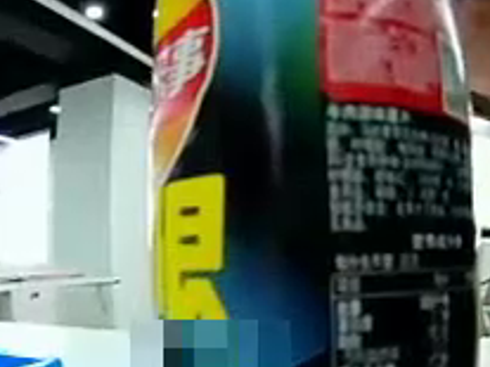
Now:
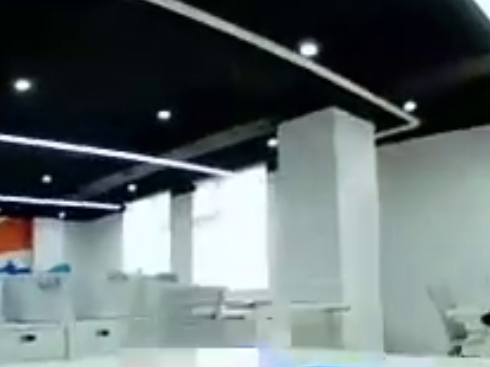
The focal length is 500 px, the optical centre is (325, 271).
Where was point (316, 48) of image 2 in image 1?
[101, 10]
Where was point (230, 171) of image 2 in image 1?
[14, 139]
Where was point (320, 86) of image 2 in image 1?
[102, 50]
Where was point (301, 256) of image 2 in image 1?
[75, 228]
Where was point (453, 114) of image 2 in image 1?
hidden
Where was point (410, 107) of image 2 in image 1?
hidden
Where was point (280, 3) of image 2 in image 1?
out of view
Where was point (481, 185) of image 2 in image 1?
hidden
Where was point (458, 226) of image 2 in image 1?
hidden
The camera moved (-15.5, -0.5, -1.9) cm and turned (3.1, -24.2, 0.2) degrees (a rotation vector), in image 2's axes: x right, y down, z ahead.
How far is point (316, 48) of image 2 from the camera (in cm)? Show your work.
In image 1: (101, 10)
Lens distortion: too large to triangulate
Depth by eye: about 367.7 cm
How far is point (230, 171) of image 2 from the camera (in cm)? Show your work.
In image 1: (14, 139)
Lens distortion: too large to triangulate
Depth by eye: about 611.3 cm
